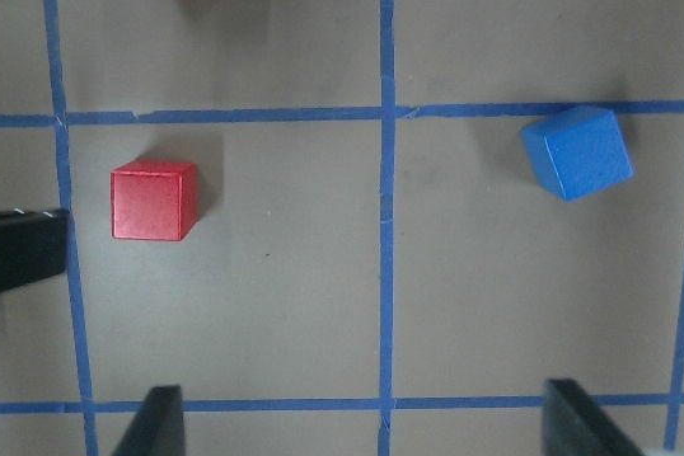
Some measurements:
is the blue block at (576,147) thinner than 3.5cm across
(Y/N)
N
